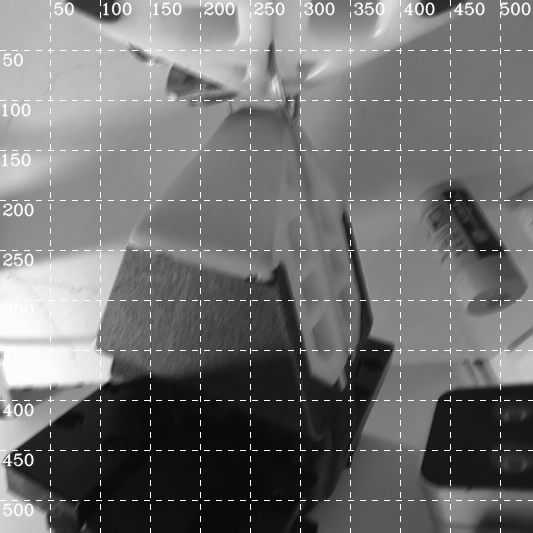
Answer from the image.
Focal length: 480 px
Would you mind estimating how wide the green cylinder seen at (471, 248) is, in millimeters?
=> 48
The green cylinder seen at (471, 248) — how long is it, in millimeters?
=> 115
